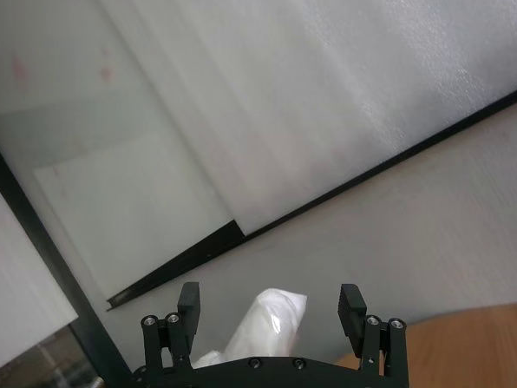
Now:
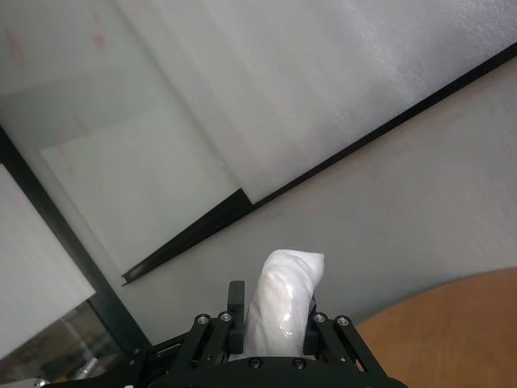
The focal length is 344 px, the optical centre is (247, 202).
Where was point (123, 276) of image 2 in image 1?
[108, 301]
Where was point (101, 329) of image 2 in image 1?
[79, 355]
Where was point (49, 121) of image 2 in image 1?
[47, 144]
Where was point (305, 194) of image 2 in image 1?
[296, 228]
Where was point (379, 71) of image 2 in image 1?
[367, 122]
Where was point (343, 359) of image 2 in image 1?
on the gripper
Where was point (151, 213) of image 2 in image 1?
[143, 239]
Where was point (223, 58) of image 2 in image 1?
[224, 100]
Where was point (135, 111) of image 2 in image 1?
[135, 141]
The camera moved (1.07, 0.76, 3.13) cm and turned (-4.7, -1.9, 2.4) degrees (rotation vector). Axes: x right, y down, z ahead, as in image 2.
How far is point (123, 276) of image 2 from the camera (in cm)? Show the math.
Match in image 1: (108, 301)
Lens distortion: small
Without the rotation = (108, 301) rotated by (4.7, 1.9, -2.4) degrees = (127, 275)
Parallax in x = 127 − 123 = 4 px, too small to triangulate
Depth ≈ 174.8 cm
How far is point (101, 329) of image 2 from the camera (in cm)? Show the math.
Match in image 1: (79, 355)
Lens distortion: small
Without the rotation = (79, 355) rotated by (4.7, 1.9, -2.4) degrees = (104, 327)
Parallax in x = 104 − 101 = 3 px, too small to triangulate
Depth ≈ 206.0 cm
